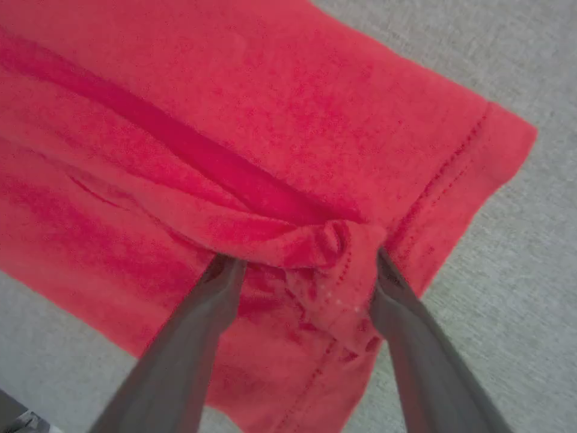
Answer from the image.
**Question:** Estimate depth: pixel <575, 50>.
**Answer:** 10.2cm

**Question:** Please report the distance between the lens and pixel <241, 64>.
**Answer:** 10.1cm

**Question:** distance from camera to pixel <511, 195>?
**Answer:** 10.2cm

**Question:** How far off is pixel <372, 269> from whoever took this picture?
**Answer:** 8.8cm

**Question:** Kindly provide the distance between pixel <575, 50> and pixel <160, 248>.
**Answer:** 16.7cm

